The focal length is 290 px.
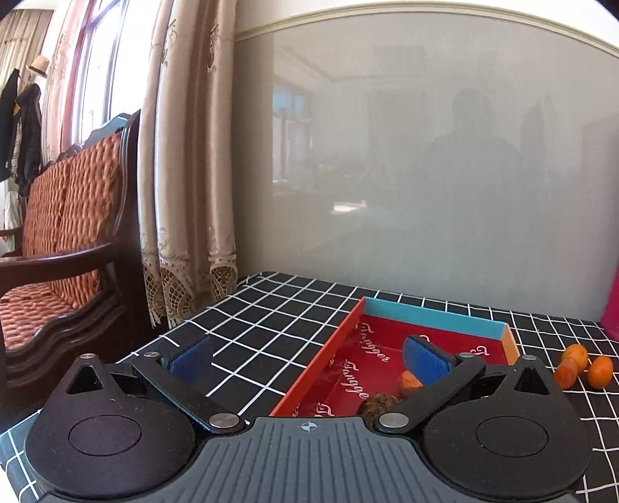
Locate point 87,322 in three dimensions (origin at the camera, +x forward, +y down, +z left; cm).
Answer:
(51.5, 12.8, 51.3)

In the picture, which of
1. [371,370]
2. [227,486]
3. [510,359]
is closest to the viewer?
[227,486]

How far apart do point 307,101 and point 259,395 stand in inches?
19.65

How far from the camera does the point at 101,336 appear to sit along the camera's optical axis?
53.0 cm

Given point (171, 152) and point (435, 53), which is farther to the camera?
point (171, 152)

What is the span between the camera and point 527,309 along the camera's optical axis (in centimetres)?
40.7

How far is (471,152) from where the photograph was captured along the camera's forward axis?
394mm

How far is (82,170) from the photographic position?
0.67 metres

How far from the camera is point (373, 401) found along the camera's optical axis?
0.653ft

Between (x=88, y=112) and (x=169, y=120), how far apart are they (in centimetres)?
142.9

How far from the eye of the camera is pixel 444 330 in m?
0.28

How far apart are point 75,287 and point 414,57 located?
3.364ft

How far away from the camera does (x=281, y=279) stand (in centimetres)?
51.7

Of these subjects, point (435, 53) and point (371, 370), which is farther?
point (435, 53)

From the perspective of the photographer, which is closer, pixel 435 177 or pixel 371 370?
pixel 371 370

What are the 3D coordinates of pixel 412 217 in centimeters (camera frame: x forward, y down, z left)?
(46.8, -8.6, -17.5)

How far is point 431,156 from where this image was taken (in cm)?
42.6

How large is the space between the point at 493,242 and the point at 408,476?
479mm

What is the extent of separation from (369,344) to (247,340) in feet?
0.46

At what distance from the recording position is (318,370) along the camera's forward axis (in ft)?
0.69

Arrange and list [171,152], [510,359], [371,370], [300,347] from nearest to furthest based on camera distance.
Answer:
[510,359]
[371,370]
[300,347]
[171,152]

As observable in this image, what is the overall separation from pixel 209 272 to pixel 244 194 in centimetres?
18.5

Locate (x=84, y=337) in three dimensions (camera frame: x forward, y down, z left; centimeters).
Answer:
(49.2, 15.8, 50.8)
